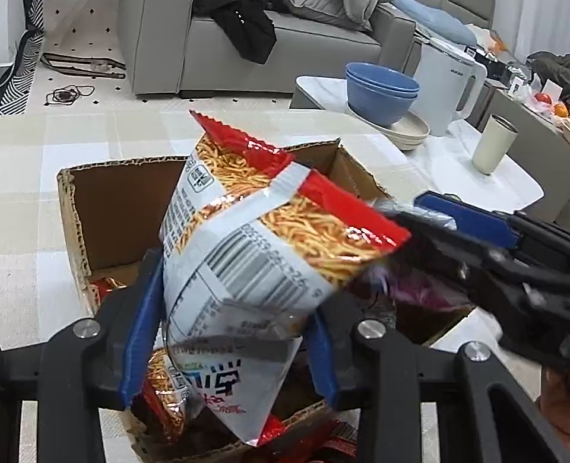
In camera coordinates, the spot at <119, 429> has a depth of 21.7cm.
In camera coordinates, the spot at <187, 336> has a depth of 10.0cm.
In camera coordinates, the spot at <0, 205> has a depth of 30.3cm.
